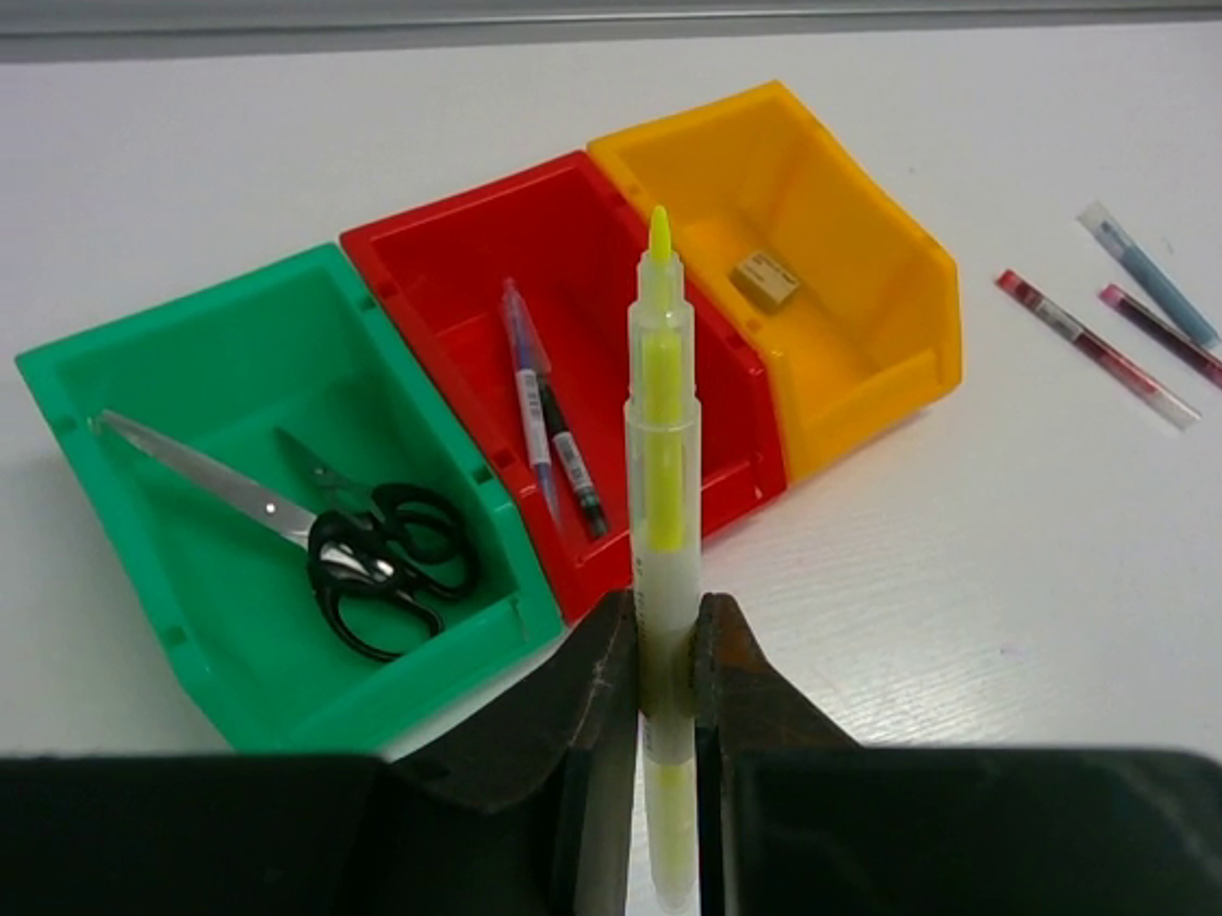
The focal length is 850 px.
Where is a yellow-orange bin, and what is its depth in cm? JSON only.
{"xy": [817, 265], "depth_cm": 45.3}
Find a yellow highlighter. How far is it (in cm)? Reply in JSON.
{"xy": [663, 406], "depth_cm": 11.4}
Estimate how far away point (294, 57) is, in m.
0.472
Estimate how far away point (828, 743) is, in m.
0.082
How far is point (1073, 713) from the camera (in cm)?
39.6
